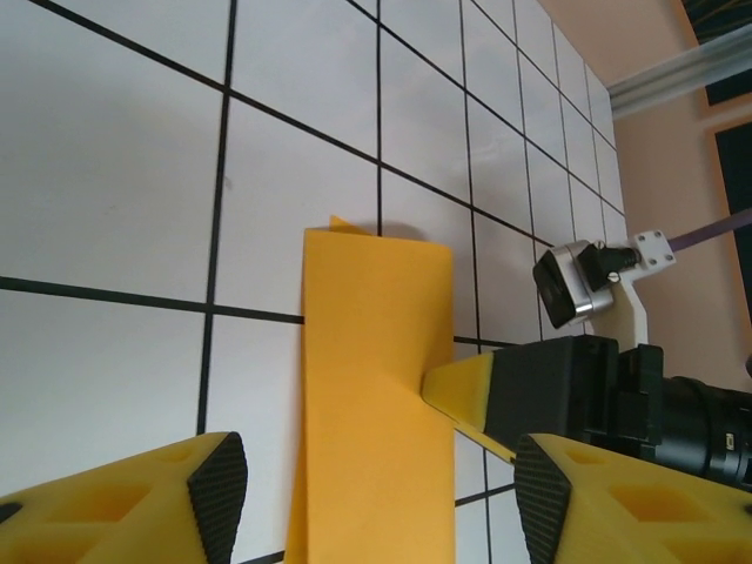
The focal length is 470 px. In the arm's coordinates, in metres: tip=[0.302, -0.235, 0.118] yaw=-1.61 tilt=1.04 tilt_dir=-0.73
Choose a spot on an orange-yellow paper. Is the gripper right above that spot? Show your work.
Orange-yellow paper: at (374, 481)
Spot straight below the gripper: (157, 433)
Gap right in the picture ≈ 0.110 m
Gap up in the picture ≈ -0.026 m
Picture right, in the arm's axes = (cos(yaw), sin(yaw)) = (cos(-1.61), sin(-1.61)) = (-0.039, -0.999)
Picture up, in the arm's axes = (-sin(yaw), cos(yaw)) = (0.999, -0.039)
Move = gap right × picture right + gap up × picture up = 0.110 × (-0.039, -0.999) + (-0.026) × (0.999, -0.039) = (-0.030, -0.109) m
New position = tip + move = (0.302, -0.235) + (-0.030, -0.109) = (0.272, -0.344) m
Length of the move = √((-0.030)² + (-0.109)²) = 0.113 m
Lined up (within 0.02 m)? 0.113 ≥ 0.02, so no
